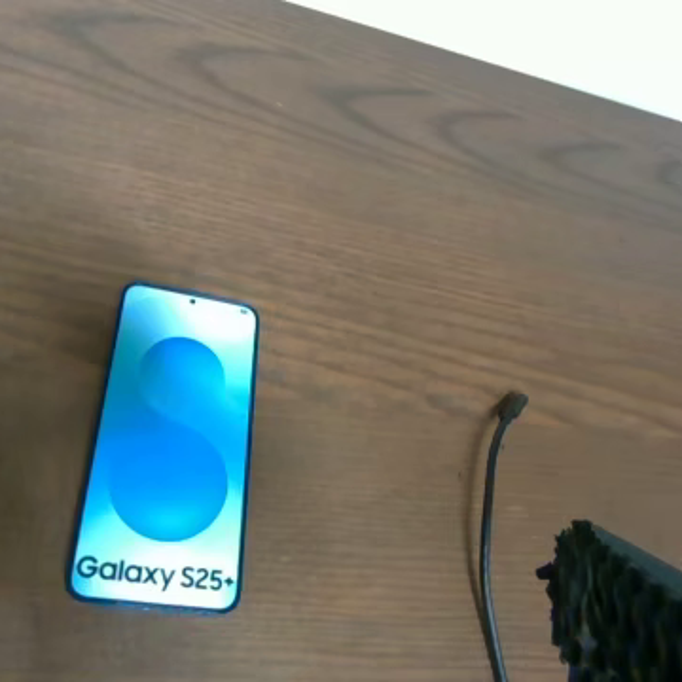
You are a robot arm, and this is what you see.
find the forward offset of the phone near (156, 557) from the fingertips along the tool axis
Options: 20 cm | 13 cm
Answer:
13 cm
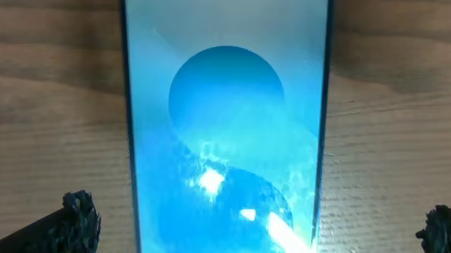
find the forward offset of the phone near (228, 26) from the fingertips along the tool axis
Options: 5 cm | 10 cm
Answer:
5 cm
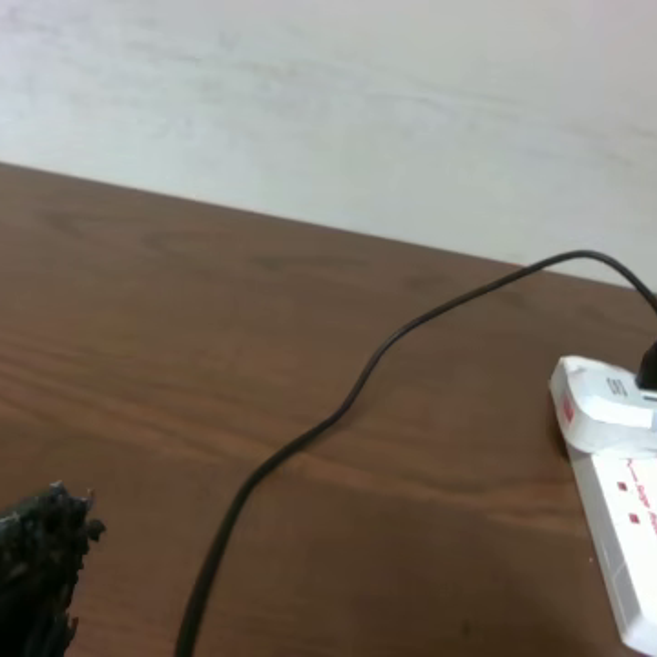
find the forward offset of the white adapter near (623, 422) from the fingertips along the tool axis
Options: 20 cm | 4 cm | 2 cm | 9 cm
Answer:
20 cm
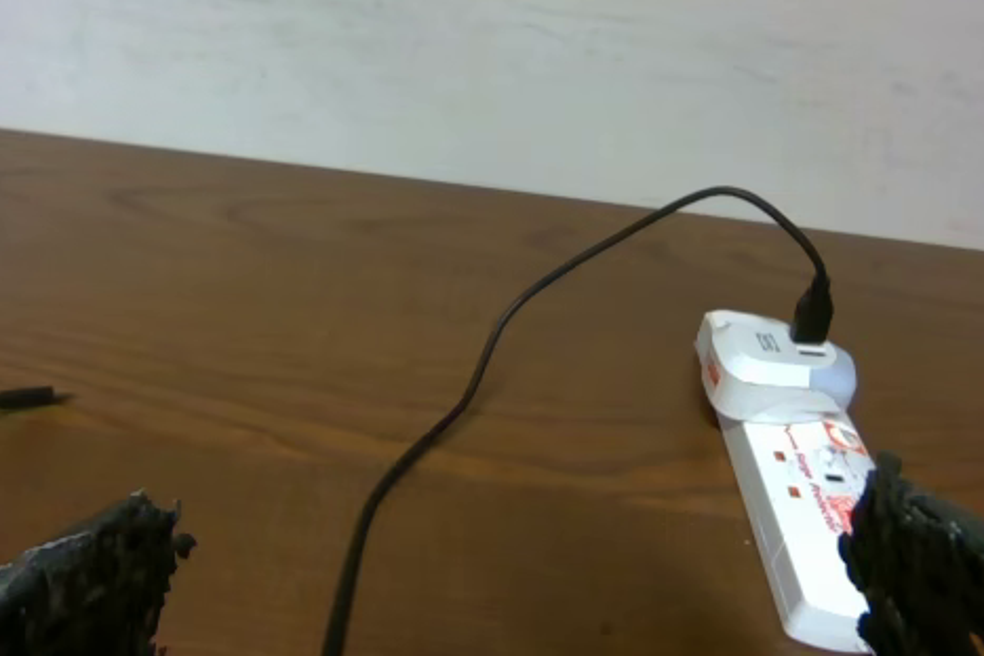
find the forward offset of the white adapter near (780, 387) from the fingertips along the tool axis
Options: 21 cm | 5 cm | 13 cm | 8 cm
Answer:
21 cm
